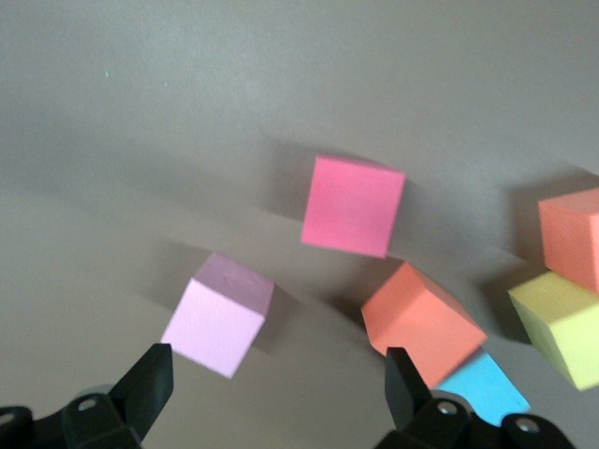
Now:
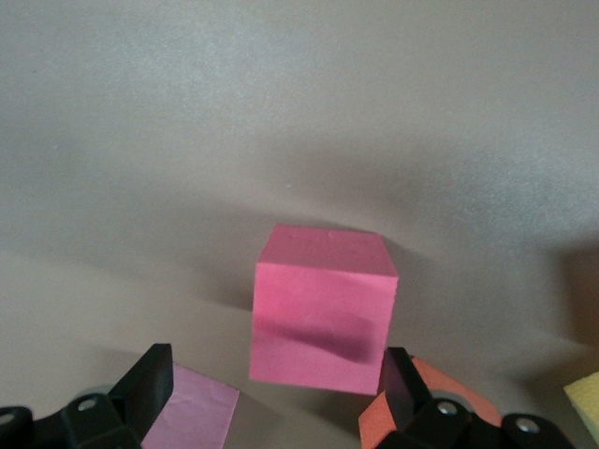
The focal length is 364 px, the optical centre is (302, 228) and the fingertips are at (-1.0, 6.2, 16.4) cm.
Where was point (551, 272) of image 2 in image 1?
[503, 202]
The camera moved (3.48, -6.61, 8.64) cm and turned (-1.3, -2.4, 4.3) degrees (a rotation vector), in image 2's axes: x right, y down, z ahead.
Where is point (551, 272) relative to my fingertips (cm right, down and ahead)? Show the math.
In image 1: (503, 202)
Lens distortion: small
Without the rotation = (503, 202) rotated by (1.3, 2.4, -4.3) degrees = (521, 177)
Shift in y = 177 - 272 = -95 px
Pixels from centre = 177 - 228 = -51 px
Depth = (focal length * move down - pixels from centre * move ahead) / shift = (364 * (-6.61) - (-51) * 8.64) / (-95) = (-2406.04 - (-440.64)) / (-95) = -1965.4 / (-95) = 20.7 cm
Right of the camera: about 14.4 cm
Down from the camera: about 2.5 cm
Offset = (right, down, depth) - fingertips = (14.4, 2.5, 20.7) - (-1.0, 6.2, 16.4) = (15.4, -3.7, 4.3) cm
Between the fingers? no
